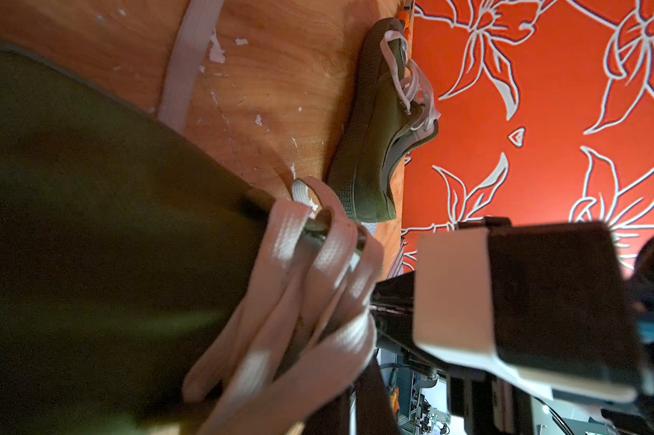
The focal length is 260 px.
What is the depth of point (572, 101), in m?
0.578
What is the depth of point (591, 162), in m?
0.586
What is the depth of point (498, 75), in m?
0.622
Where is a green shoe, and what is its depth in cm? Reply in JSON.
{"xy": [393, 115], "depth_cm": 28.0}
